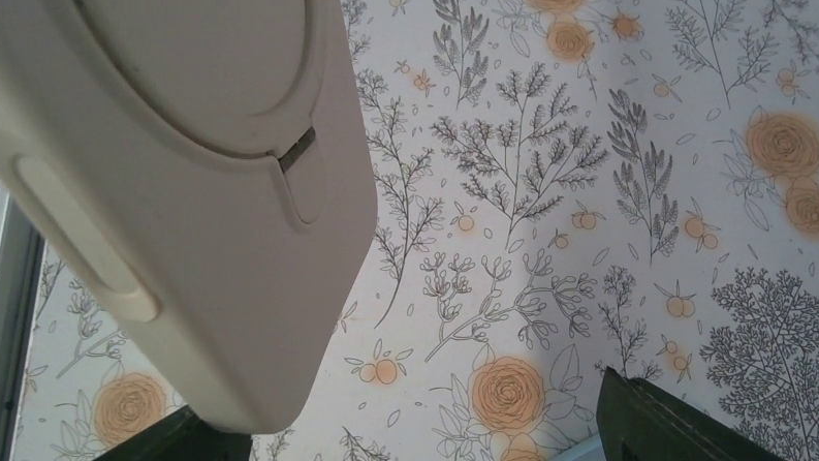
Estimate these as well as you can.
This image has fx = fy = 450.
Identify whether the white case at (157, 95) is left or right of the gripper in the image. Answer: left
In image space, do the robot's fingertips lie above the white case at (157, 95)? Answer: no
